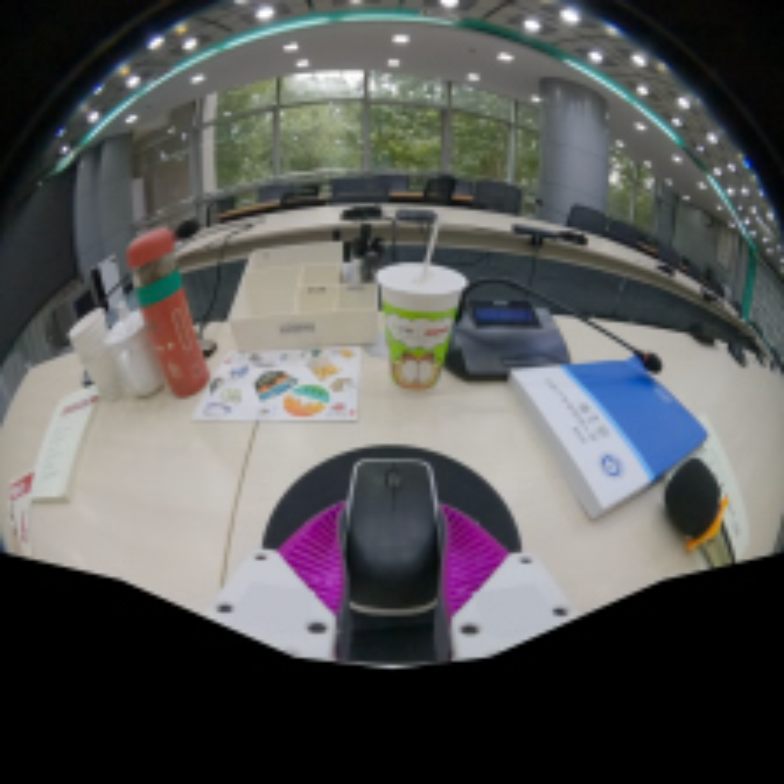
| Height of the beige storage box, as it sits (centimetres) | 10.6 |
